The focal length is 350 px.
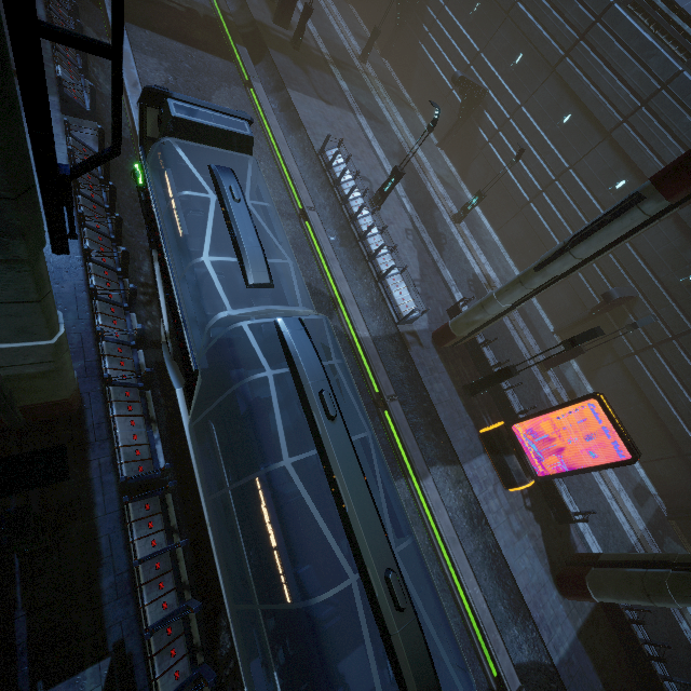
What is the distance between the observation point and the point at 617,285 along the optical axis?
2084 cm

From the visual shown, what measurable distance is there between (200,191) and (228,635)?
1146 cm

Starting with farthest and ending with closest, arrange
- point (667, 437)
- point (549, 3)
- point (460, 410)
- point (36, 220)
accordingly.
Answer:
point (549, 3) > point (667, 437) > point (460, 410) > point (36, 220)

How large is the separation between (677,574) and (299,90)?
2846cm

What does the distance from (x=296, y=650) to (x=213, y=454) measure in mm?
4207

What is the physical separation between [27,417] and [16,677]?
15.0ft

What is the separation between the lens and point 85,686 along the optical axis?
6.36 m

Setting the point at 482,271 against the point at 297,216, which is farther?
the point at 482,271

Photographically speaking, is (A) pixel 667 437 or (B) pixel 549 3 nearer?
(A) pixel 667 437

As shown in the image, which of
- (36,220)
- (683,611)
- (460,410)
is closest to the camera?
(36,220)

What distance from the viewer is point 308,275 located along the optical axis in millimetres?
15766

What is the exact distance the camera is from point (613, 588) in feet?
38.2

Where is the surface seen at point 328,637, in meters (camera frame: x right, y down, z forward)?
(-0.27, 4.67, 5.52)

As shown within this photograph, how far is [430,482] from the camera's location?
12.9 m

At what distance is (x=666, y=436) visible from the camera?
65.5 ft

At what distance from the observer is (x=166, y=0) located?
67.2ft

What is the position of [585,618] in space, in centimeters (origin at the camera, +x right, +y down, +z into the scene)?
(916, 1040, 1318)

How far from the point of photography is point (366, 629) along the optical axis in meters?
4.68

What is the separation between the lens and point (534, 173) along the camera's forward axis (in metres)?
23.8

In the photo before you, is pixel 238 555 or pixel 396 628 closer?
pixel 396 628

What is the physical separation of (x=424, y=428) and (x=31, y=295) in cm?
1302

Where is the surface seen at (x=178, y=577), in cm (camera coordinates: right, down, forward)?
(-367, 510, 760)

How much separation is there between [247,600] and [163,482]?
3381mm
